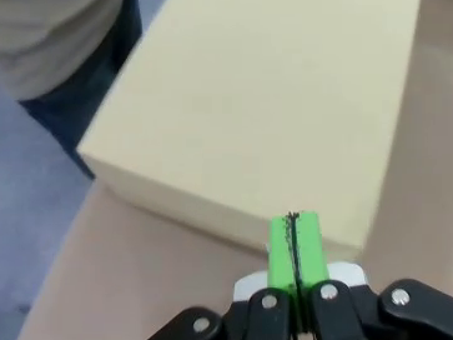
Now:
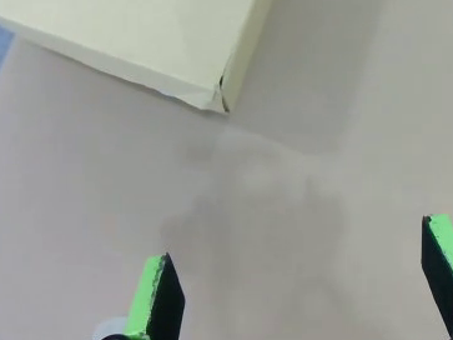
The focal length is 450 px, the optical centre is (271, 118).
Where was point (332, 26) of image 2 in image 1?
[428, 180]
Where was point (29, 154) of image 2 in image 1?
[108, 315]
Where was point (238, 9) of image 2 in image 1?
[377, 163]
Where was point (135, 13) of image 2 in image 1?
[270, 166]
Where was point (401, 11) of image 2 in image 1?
out of view
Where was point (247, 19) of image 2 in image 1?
[385, 173]
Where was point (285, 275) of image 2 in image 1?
out of view
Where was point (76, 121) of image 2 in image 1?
[166, 282]
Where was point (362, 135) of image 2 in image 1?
out of view
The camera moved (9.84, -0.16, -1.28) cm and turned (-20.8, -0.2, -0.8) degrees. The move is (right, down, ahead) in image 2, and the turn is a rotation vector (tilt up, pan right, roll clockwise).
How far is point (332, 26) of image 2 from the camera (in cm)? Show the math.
Match in image 1: (428, 180)
Lens distortion: too large to triangulate
Depth: about 43.6 cm
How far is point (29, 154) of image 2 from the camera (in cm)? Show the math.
Match in image 1: (108, 315)
Lens distortion: too large to triangulate
Depth: about 41.0 cm
